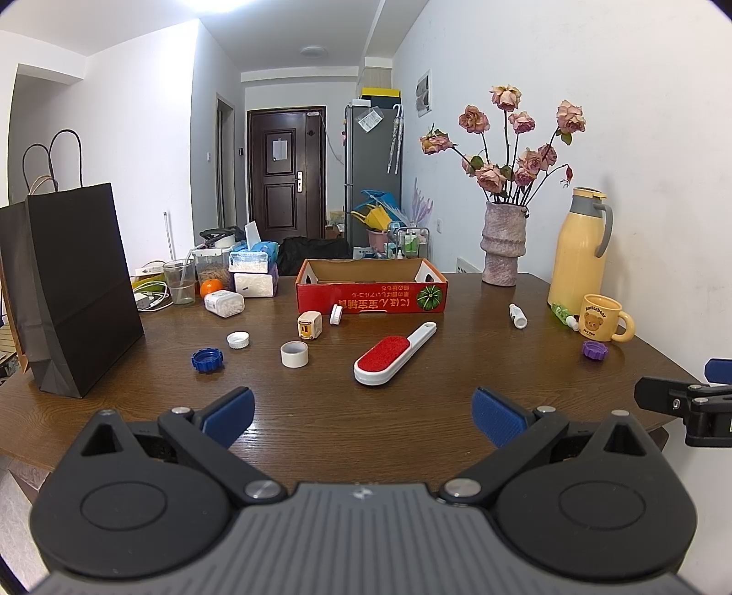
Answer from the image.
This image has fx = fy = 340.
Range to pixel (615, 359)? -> The camera is 534 millimeters from pixel (615, 359).
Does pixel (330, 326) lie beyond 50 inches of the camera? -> No
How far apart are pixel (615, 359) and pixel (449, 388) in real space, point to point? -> They're about 370 millimeters apart.
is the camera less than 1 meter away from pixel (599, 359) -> Yes
